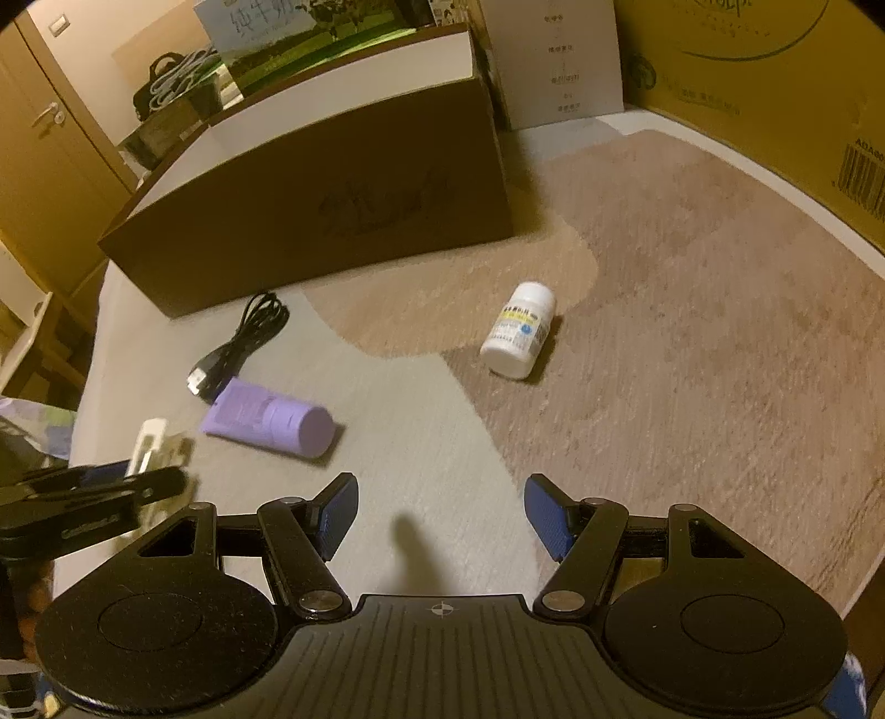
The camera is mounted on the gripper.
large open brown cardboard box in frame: yes
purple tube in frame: yes
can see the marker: no
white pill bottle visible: yes
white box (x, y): (559,61)
